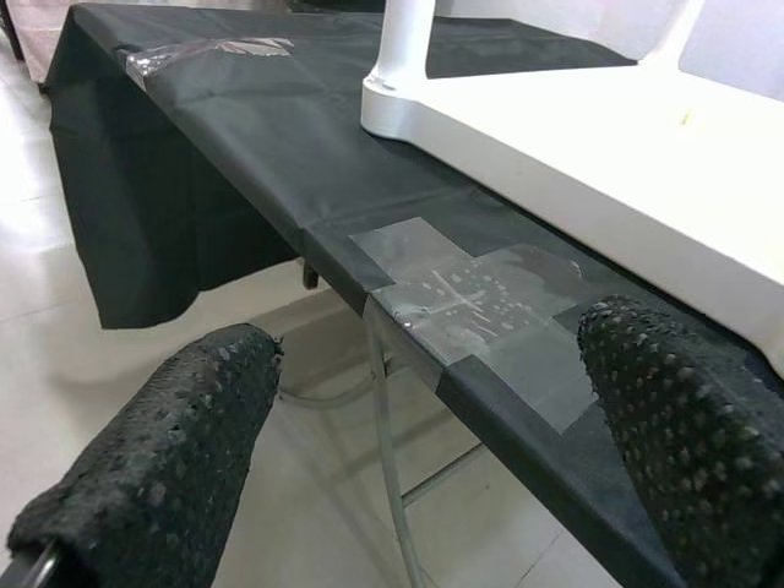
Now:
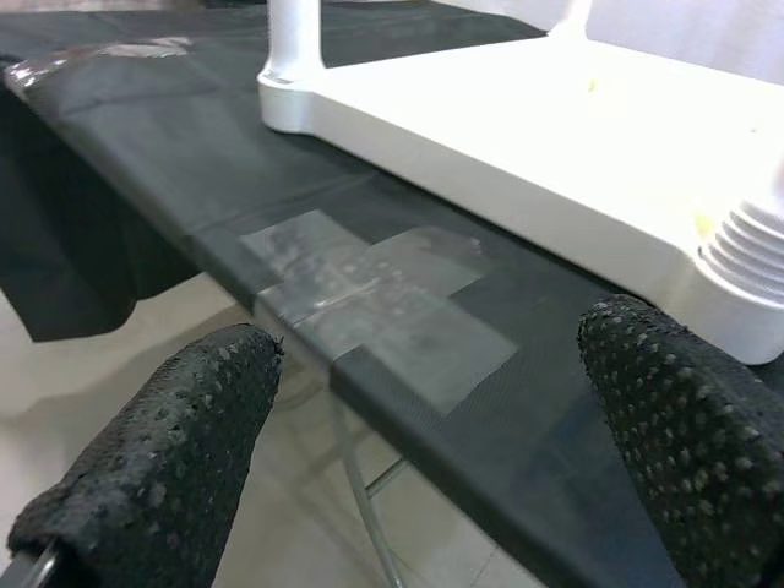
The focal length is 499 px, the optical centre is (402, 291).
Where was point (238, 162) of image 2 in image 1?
[341, 163]
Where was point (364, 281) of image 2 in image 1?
[471, 292]
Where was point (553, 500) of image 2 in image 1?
hidden
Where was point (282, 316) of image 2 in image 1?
[394, 318]
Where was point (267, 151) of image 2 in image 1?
[368, 155]
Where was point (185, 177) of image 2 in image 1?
[293, 172]
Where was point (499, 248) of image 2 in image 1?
[599, 273]
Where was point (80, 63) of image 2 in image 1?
[194, 56]
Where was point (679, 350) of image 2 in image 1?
on the gripper
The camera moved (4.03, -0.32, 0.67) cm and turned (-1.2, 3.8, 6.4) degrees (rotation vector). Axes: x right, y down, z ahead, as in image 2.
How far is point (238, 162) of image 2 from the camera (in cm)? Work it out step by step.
Match in image 1: (341, 163)
Lens distortion: small
With the camera's turn undone = (341, 163) rotated by (1.2, -3.8, -6.4) degrees = (292, 160)
Disparity in x = 292 - 238 = 54 px
Pixels from centre = 292 - 402 = -110 px
Depth = (focal length * move right - pixels from centre * move ahead) / disparity = (499 * 4.03 - (-110) * 0.67) / 54 = (2010.97 - (-73.7)) / 54 = 2084.67 / 54 = 38.6 cm
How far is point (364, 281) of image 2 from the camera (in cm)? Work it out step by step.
Match in image 1: (471, 292)
Lens distortion: small
With the camera's turn undone = (471, 292) rotated by (1.2, -3.8, -6.4) degrees = (437, 276)
Disparity in x = 437 - 364 = 73 px
Pixels from centre = 437 - 402 = 35 px
Depth = (focal length * move right - pixels from centre * move ahead) / disparity = (499 * 4.03 - 35 * 0.67) / 73 = (2010.97 - 23.45) / 73 = 1987.52 / 73 = 27.2 cm
